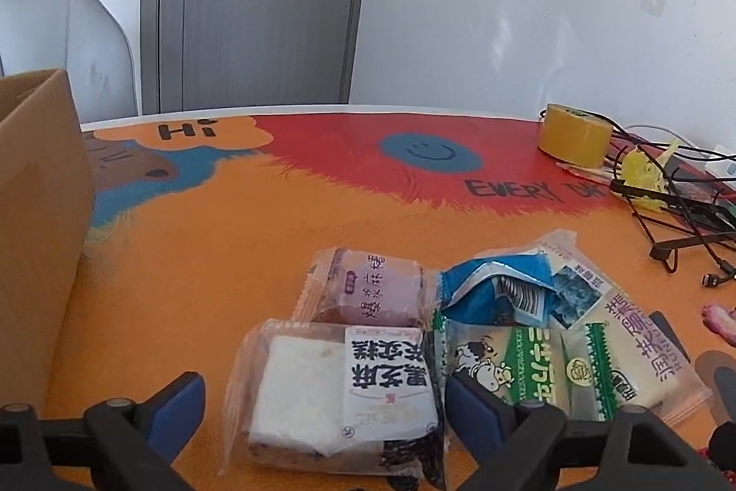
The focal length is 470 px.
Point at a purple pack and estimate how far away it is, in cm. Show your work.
Pixel: (371, 288)
Endpoints: (303, 284), (436, 291)
Size in pixels = √((436 − 303)² + (291 − 284)²) = 133 px
Actual size ≈ 5.9 cm
Distance from the camera = focal length × actual size ÷ size in pixels = 470 × 5.9 ÷ 133 = 20.8 cm
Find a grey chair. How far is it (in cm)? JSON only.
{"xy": [19, 37], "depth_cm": 61.9}
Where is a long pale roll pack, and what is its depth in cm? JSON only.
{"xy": [640, 345], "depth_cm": 16.2}
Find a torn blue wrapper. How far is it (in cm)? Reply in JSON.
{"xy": [496, 282], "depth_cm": 19.8}
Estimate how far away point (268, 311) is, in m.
0.212
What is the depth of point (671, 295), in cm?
25.9
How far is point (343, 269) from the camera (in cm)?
20.2
